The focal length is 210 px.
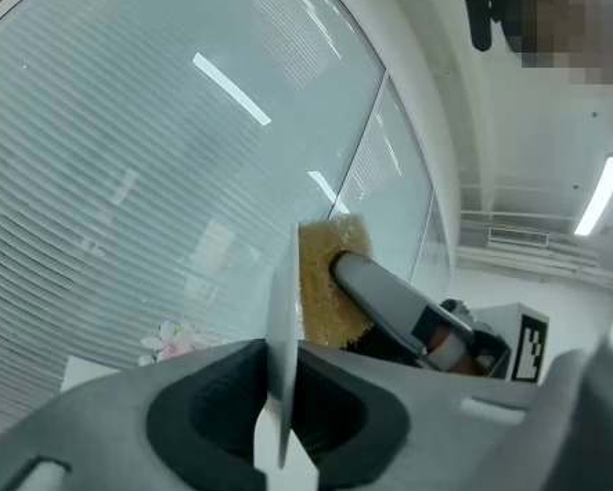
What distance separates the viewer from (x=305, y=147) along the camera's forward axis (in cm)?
61.5

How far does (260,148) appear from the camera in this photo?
509mm

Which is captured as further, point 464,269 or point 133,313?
point 464,269

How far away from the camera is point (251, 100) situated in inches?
18.22

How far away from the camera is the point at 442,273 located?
250.8 centimetres

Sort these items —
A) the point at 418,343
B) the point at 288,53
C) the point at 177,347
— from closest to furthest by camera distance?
the point at 418,343, the point at 177,347, the point at 288,53

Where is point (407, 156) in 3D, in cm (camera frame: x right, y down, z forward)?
(63.8, -54.0, 120.7)

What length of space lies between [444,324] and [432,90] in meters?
2.401

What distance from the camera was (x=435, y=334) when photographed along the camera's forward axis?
4.60 inches

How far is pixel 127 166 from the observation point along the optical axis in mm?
300

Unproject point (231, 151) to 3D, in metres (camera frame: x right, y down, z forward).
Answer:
(-0.175, -0.229, 0.454)

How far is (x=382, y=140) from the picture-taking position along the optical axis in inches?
37.67

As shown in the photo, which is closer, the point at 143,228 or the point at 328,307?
the point at 328,307

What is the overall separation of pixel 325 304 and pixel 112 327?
0.469 metres

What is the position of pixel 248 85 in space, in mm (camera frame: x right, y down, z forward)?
(-138, -422, 448)

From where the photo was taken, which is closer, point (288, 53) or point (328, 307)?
point (328, 307)

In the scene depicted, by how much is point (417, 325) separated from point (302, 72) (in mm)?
758

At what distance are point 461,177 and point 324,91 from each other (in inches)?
112.88

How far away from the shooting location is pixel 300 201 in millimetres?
634

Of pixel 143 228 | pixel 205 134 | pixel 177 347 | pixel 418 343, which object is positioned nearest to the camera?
pixel 418 343

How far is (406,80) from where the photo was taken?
1.136m

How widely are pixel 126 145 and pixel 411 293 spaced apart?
19.49 inches

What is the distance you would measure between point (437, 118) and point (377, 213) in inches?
62.98
